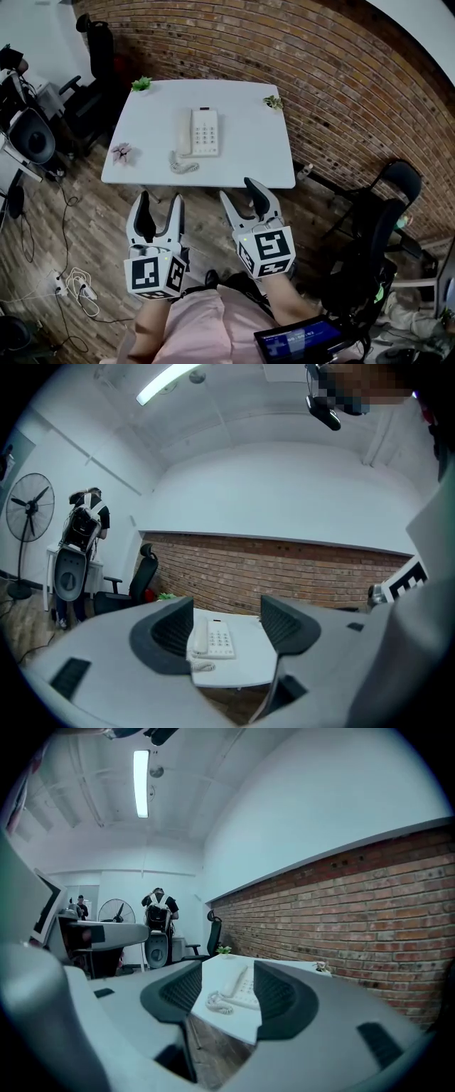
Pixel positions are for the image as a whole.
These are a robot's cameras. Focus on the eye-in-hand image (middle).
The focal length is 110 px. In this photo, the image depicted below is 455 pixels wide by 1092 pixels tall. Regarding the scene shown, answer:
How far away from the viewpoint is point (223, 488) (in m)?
1.210

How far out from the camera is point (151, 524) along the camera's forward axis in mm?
1508

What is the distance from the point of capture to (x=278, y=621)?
0.064m

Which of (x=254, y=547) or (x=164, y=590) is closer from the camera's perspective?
(x=254, y=547)

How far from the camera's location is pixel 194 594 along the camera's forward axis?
107.2 centimetres

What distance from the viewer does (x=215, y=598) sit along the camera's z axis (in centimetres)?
98.4

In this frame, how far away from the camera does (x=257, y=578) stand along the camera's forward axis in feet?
3.028

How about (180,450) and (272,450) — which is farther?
(180,450)

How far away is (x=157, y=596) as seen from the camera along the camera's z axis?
4.039ft

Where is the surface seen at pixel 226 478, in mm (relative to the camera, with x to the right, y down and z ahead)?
(-19, -852, 1247)

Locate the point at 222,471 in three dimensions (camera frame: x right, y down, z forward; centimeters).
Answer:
(-8.0, -102.6, 132.5)

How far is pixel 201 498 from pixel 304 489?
1.173 metres

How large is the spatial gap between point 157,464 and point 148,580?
249.6 centimetres

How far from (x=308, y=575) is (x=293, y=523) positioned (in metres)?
0.470

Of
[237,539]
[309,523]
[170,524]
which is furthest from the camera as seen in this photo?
[170,524]

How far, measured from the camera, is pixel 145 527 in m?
1.572

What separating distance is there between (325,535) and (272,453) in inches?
50.78

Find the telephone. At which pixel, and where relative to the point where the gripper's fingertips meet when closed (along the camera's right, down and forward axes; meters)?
(212, 638), offset (-0.068, 0.322, 0.237)
